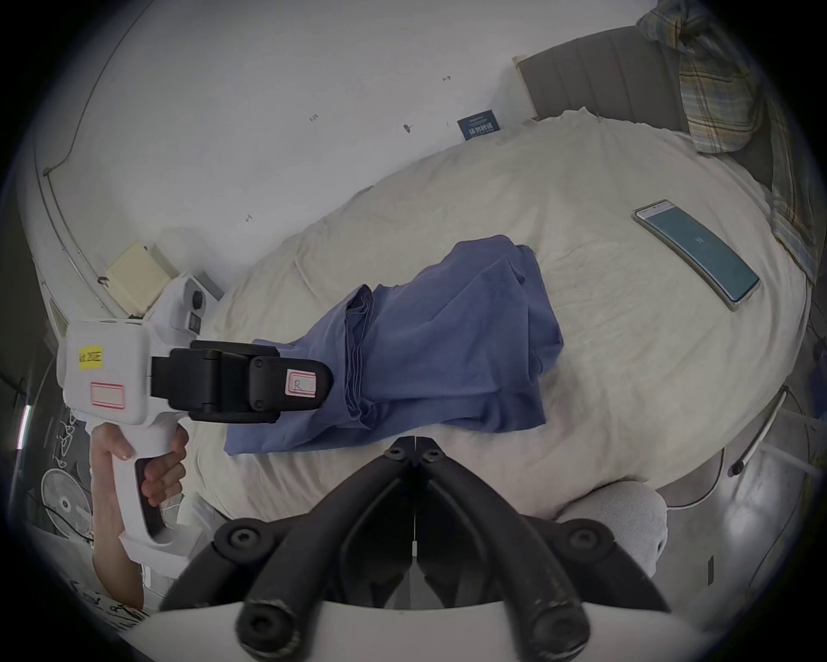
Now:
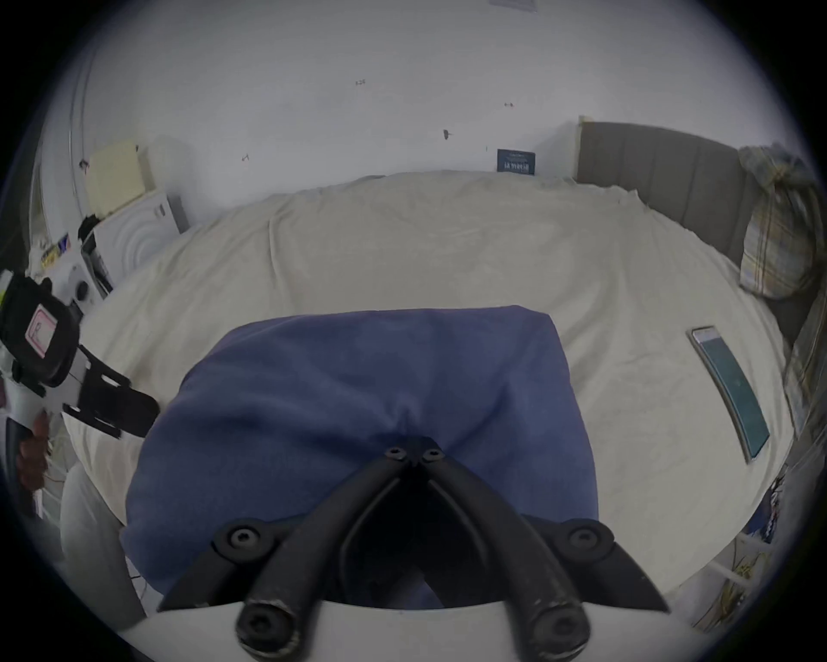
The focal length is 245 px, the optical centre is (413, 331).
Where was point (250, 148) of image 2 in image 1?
[249, 208]
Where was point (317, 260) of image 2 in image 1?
[340, 275]
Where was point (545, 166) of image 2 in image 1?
[506, 117]
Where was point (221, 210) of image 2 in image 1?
[246, 268]
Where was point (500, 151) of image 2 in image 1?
[460, 122]
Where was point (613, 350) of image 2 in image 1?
[547, 252]
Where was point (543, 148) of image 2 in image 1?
[497, 101]
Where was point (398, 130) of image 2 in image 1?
[365, 142]
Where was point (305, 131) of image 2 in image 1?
[288, 176]
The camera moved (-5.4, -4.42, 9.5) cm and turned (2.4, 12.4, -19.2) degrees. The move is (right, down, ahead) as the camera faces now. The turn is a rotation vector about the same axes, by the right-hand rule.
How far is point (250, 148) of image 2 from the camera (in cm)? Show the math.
In image 1: (249, 208)
Lens distortion: too large to triangulate
Depth by eye: about 80.3 cm
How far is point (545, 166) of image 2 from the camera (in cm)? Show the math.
In image 1: (506, 117)
Lens distortion: too large to triangulate
Depth by eye: about 83.4 cm
